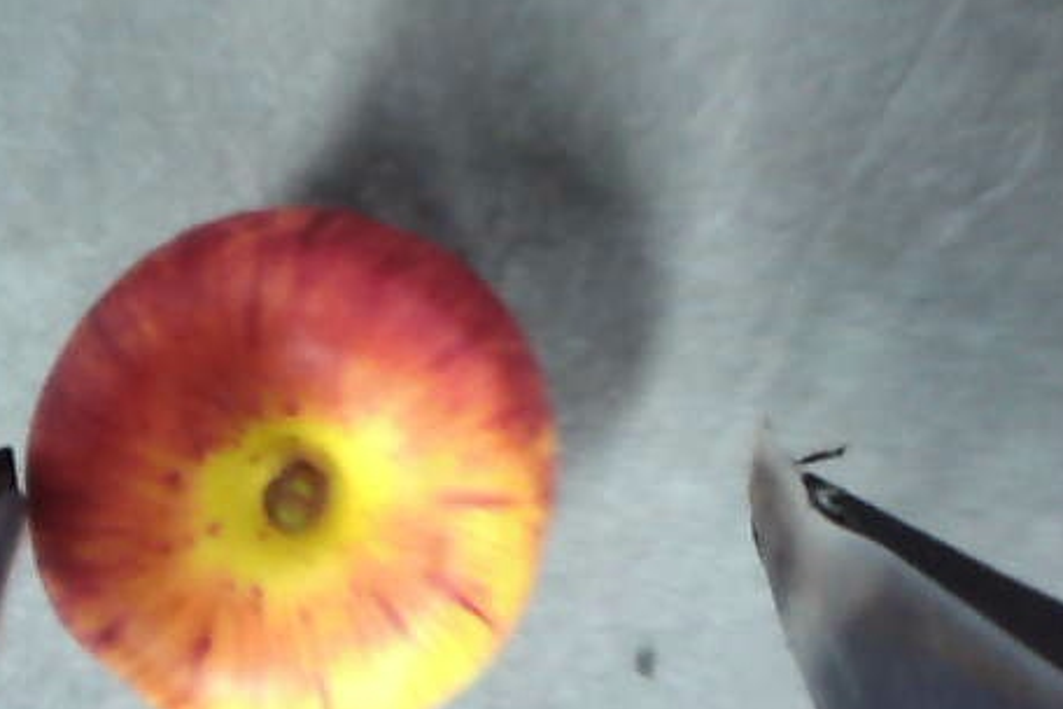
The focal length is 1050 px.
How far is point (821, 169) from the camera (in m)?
0.174
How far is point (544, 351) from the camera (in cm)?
18.2
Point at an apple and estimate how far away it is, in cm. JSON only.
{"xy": [294, 437], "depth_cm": 12.6}
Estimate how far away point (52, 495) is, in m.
0.129
